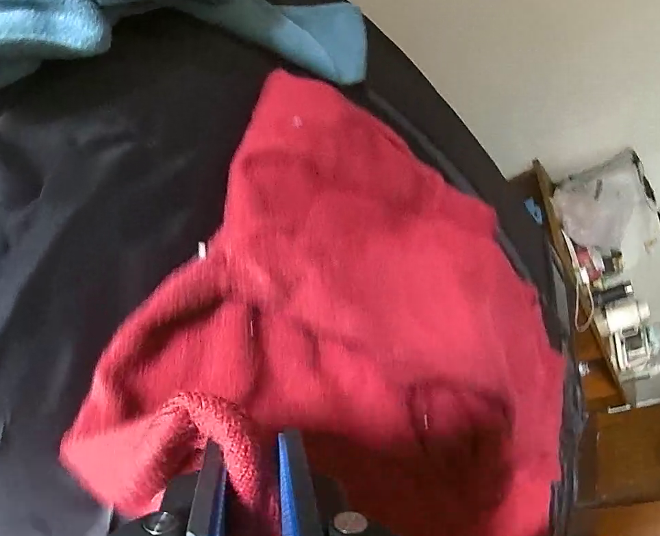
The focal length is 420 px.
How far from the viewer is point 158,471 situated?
10.8 centimetres

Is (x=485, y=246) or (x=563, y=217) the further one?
(x=563, y=217)

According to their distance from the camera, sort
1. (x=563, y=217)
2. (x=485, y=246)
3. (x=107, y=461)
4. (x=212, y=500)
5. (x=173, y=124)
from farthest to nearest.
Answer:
(x=563, y=217)
(x=485, y=246)
(x=173, y=124)
(x=107, y=461)
(x=212, y=500)

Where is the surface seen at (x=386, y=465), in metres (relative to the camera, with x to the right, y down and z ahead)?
(0.038, 0.117, 0.234)

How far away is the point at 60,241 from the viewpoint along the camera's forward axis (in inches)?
6.32

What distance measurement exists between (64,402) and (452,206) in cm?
31.6

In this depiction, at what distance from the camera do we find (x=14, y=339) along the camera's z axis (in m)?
0.133

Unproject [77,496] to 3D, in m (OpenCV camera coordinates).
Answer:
(-0.099, 0.090, 0.127)

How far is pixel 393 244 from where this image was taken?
289 mm

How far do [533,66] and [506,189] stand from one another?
0.974 m

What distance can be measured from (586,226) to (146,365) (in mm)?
1717

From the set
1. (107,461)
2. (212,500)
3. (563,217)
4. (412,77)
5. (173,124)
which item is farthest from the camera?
(563,217)

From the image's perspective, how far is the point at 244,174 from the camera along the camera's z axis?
228 millimetres

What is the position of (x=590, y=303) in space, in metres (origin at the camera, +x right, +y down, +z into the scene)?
(1.100, 0.101, 1.518)

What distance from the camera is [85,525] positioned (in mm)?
124

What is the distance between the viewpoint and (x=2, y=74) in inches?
6.03

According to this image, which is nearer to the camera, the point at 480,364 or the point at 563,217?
the point at 480,364

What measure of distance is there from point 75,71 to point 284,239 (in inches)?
6.24

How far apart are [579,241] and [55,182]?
1744 mm

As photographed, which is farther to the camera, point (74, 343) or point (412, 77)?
point (412, 77)

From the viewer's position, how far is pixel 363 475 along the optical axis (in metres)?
0.219

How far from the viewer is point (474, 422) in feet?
0.913

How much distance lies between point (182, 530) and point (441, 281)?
250mm
